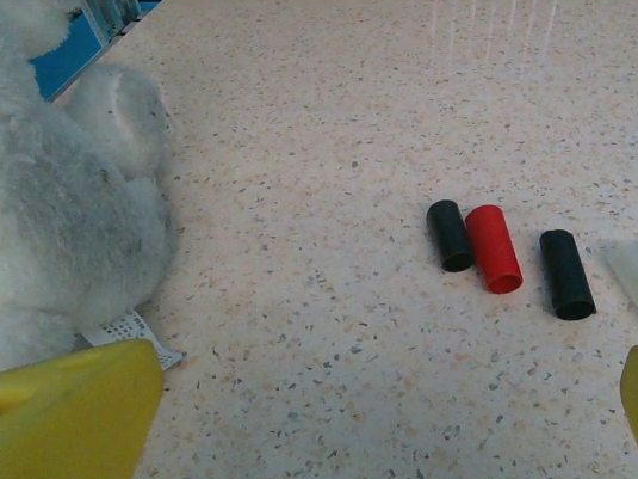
Prompt: Is the black cap located at x=570, y=292 too wide for a parallel gripper with a 3 cm stroke? True or false?
Response: false

Prompt: Is the width of the red cap located at x=485, y=223 over 3.7 cm? True or false?
Response: false

Prompt: In the wrist camera's frame, what's the left/right, up/down and forward/back translation from the red cap located at x=485, y=223 to the black cap located at x=570, y=292? Answer in cm. Count right and down and forward as positive.
Response: [2.8, 2.5, -2.3]

